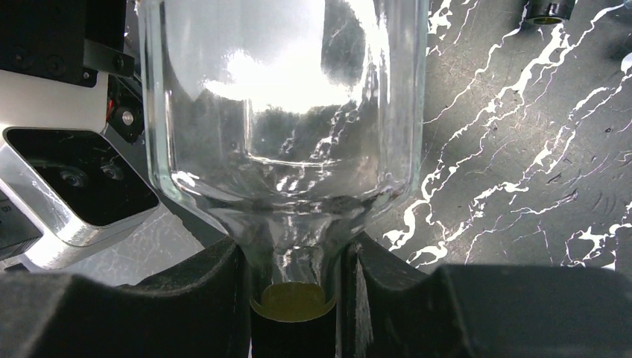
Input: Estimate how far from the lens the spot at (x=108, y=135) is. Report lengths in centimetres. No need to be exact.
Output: Somewhere near 50 cm.
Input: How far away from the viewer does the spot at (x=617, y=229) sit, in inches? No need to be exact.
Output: Estimated at 12 in.
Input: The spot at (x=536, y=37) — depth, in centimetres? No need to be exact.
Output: I'd estimate 29 cm.
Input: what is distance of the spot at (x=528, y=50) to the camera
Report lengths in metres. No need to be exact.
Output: I'd say 0.29 m.
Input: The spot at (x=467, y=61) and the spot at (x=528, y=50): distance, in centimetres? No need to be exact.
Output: ~5 cm
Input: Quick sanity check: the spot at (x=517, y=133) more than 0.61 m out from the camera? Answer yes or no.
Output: No
